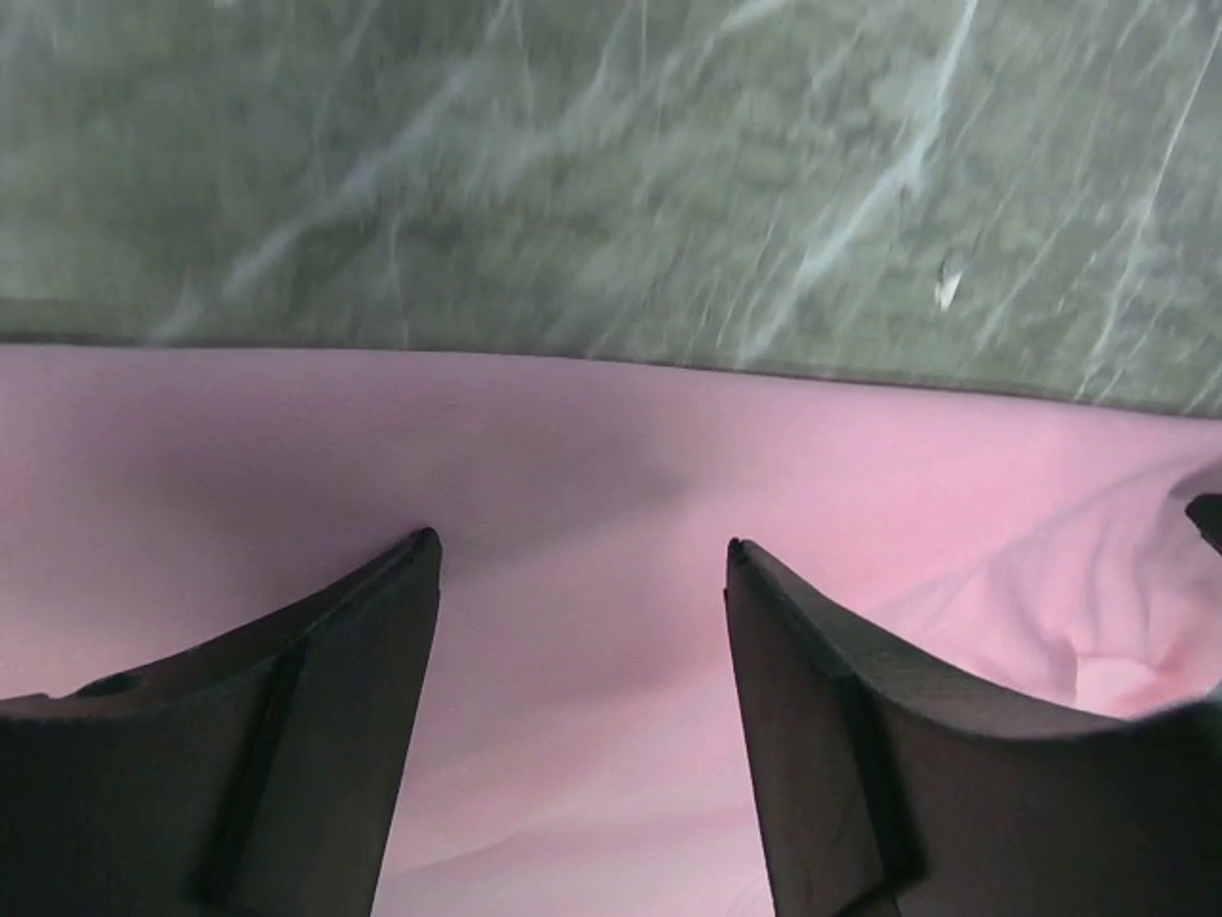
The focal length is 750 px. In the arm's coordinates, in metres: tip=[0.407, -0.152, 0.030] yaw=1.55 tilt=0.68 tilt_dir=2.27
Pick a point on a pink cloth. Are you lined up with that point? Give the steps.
Pink cloth: pixel (184, 491)
Where the gripper would land if lowered straight down: (540, 514)
Offset right in the image ≈ -0.064 m
Offset up in the image ≈ 0.022 m
Image right, in the arm's axes = (cos(yaw), sin(yaw)) = (cos(1.55), sin(1.55)) = (0.021, 1.000)
Image up, in the arm's axes = (-sin(yaw), cos(yaw)) = (-1.000, 0.021)
Move = offset right × image right + offset up × image up = -0.064 × (0.021, 1.000) + 0.022 × (-1.000, 0.021) = (-0.023, -0.064) m
Goal = tip + move = (0.407, -0.152) + (-0.023, -0.064) = (0.384, -0.216) m
Length of the move = √((-0.023)² + (-0.064)²) = 0.068 m
Lined up (within 0.02 m)? 0.068 ≥ 0.02, so no
